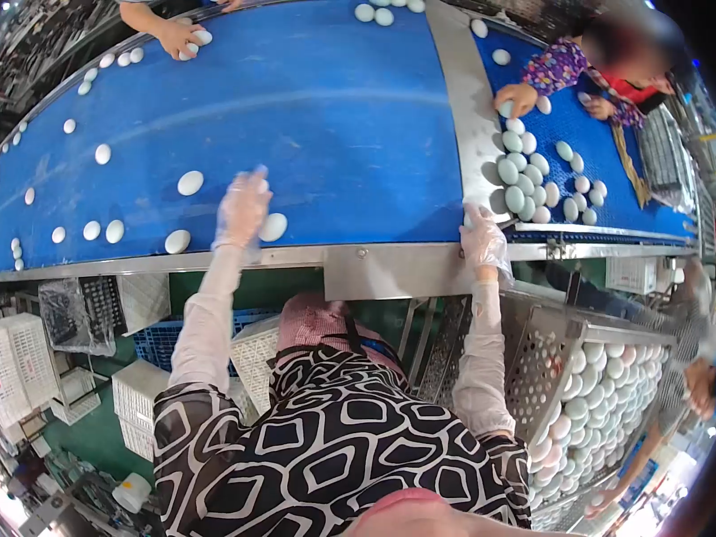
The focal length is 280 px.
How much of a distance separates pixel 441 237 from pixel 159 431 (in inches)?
22.11

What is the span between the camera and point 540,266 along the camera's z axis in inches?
57.44

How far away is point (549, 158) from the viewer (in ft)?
1.90

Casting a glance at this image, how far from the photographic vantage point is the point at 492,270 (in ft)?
1.48

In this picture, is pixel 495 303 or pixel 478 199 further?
pixel 478 199

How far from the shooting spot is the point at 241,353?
99.6 cm

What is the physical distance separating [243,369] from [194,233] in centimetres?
72.4

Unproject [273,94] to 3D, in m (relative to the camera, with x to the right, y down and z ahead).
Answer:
(-0.178, -0.392, 0.502)

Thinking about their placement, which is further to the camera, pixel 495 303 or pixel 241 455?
pixel 495 303

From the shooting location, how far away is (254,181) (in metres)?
0.45

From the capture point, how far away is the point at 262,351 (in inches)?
39.25

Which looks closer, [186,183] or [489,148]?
[186,183]

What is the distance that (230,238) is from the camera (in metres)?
0.42

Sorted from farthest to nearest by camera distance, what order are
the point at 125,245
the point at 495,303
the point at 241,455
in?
the point at 125,245
the point at 495,303
the point at 241,455

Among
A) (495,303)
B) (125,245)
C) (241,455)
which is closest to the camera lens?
(241,455)

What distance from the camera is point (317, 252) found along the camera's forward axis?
498 millimetres

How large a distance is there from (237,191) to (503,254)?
0.49m

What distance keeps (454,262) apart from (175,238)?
0.56 metres

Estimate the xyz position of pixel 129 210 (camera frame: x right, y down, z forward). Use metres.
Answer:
(-0.546, -0.146, 0.482)

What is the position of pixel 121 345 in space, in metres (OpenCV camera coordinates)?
(-1.538, 0.509, 1.257)

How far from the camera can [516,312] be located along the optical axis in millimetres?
474

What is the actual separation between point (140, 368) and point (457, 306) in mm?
1580

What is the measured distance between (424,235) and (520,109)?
42.3 cm
